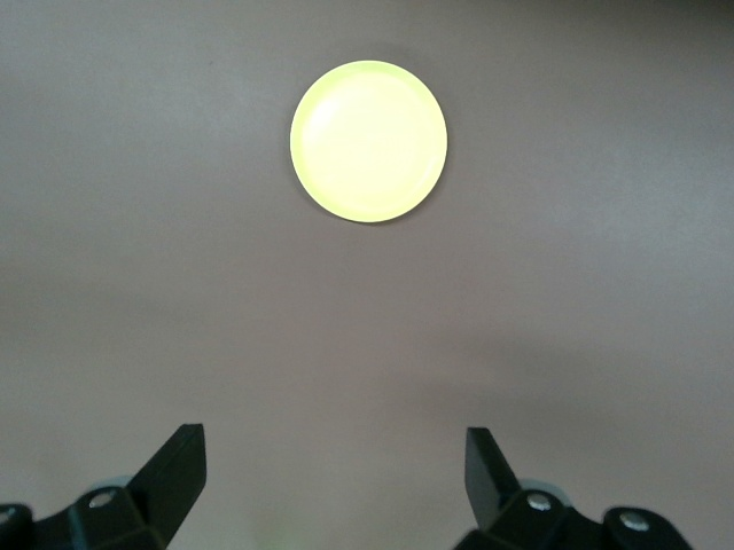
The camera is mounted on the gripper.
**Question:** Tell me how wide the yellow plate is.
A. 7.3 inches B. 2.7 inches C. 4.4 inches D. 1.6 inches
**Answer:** A

